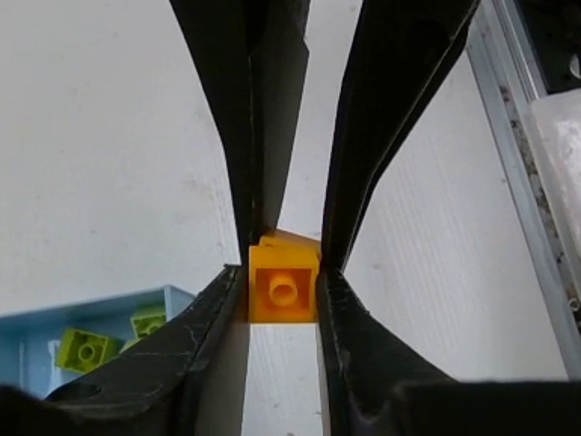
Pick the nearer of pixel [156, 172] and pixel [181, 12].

Pixel [181, 12] is closer.

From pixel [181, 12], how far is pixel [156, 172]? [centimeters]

About 42.1 cm apart.

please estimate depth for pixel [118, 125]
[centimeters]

It's about 54.0 cm away.

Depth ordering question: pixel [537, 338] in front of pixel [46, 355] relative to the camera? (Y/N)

Y

